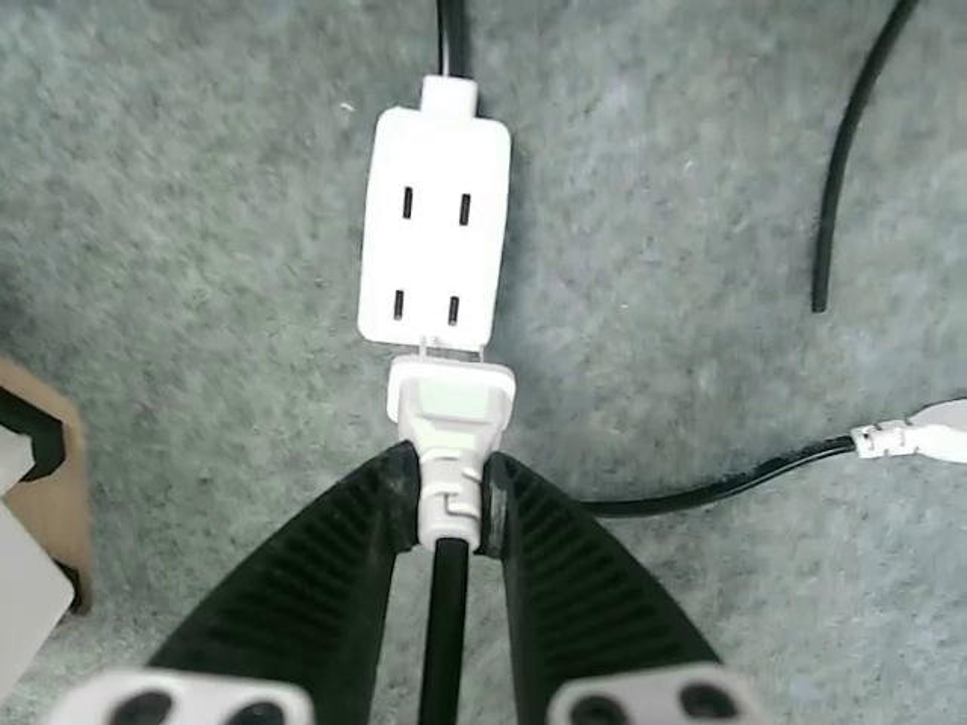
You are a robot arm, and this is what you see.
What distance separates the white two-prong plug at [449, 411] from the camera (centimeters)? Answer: roughly 13.6 centimeters
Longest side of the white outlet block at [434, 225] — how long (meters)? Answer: roughly 0.056 meters
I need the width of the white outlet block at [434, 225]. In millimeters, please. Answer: roughly 29 millimeters
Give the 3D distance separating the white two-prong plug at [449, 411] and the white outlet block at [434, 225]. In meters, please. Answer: roughly 0.039 meters
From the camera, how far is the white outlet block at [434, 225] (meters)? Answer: roughly 0.142 meters
